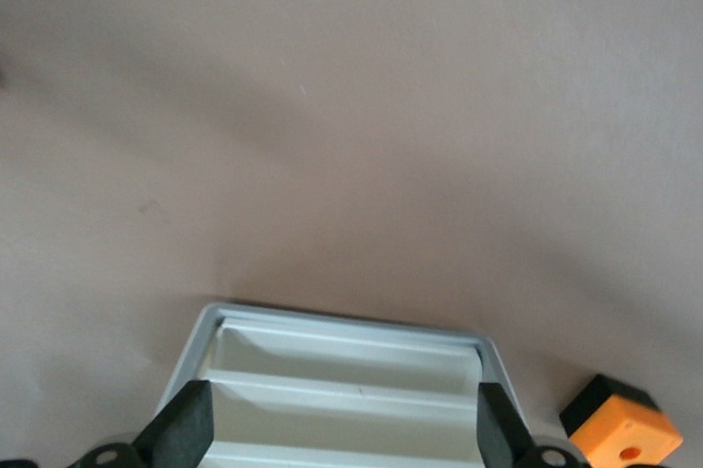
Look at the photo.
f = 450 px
In the left-right direction, how far is the small yellow-capped push-button from the fingers? -> 0.251 meters to the right
How far forward is the small yellow-capped push-button, measured from the fingertips along where the gripper points? -> 0.271 meters
In the wrist cam, what up/down offset separates the end effector's pointing axis from the small yellow-capped push-button? -> 0.146 meters down
